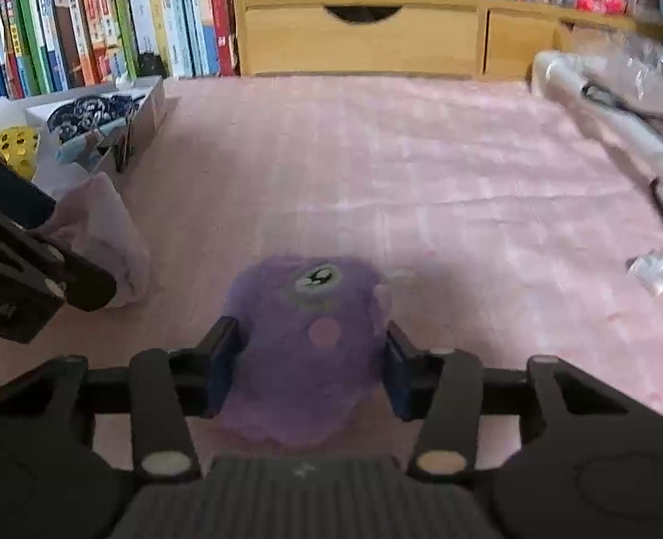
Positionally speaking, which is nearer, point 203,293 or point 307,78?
point 203,293

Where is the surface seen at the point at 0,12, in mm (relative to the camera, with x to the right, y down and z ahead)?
(-391, -292, 394)

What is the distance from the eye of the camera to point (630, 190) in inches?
10.56

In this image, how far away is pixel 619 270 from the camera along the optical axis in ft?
0.702

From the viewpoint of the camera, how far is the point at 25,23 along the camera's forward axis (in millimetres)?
428

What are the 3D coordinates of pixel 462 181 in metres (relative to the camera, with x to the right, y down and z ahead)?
(0.081, -0.053, 0.281)

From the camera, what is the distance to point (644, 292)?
20.1 centimetres

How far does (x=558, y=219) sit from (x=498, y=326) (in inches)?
3.78

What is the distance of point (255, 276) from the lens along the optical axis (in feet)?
0.465

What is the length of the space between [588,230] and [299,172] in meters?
0.181

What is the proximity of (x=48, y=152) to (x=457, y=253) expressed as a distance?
241 mm

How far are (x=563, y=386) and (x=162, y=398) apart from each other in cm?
7.4

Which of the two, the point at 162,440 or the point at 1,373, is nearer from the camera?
the point at 162,440

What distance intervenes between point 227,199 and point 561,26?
380 mm

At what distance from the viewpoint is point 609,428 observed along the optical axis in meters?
0.061

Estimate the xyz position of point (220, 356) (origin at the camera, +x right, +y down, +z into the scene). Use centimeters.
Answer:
(-2.6, 2.1, 11.0)

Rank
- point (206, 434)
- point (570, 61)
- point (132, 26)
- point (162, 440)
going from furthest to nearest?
point (132, 26), point (570, 61), point (206, 434), point (162, 440)

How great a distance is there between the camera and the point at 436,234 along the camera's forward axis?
0.243 metres

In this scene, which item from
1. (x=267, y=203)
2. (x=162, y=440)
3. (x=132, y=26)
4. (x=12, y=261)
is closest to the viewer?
(x=162, y=440)

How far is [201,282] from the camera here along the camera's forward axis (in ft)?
0.723

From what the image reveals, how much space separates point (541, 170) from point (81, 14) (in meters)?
0.507

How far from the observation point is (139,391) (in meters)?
0.076

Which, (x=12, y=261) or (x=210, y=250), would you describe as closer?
(x=12, y=261)
